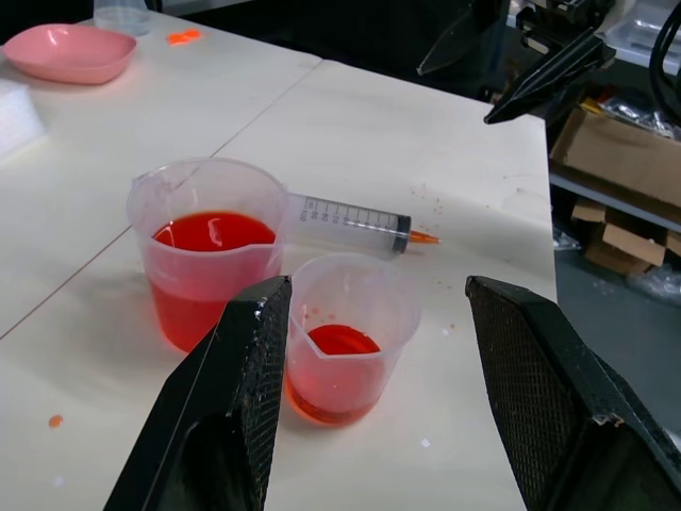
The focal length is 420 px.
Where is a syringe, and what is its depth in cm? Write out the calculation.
Location: (369, 229)
Opposite edges: (358, 247), (366, 208)
Size in pixels = sqrt((366 - 358)^2 + (247 - 208)^2) = 40 px
True size: about 3.8 cm
Depth = focal length * true size / size in pixels = 420 * 3.8 / 40 = 39.9 cm
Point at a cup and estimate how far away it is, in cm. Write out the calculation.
Location: (351, 297)
Opposite edges: (346, 422), (359, 255)
Size in pixels = sqrt((359 - 346)^2 + (422 - 255)^2) = 168 px
True size: about 10.8 cm
Depth = focal length * true size / size in pixels = 420 * 10.8 / 168 = 27.0 cm
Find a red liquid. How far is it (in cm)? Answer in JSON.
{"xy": [211, 231], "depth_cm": 29.8}
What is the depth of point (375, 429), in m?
0.275
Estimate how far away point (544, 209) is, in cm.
50.1
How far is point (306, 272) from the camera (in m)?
0.257
